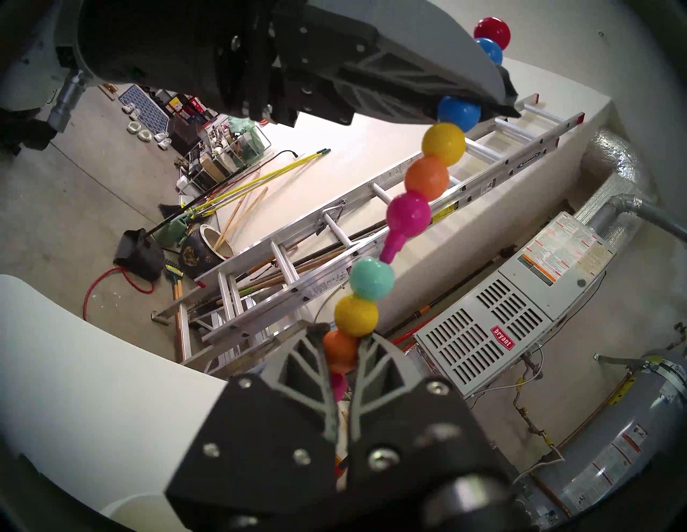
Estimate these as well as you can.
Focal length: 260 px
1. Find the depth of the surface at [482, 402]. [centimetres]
152 cm
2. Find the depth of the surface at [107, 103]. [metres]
2.23 m
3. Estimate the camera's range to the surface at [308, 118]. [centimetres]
275 cm
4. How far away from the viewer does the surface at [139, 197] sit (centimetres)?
191 cm
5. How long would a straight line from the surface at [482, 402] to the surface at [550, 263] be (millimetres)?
984 mm
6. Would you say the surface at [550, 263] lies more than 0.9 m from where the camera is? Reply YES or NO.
YES
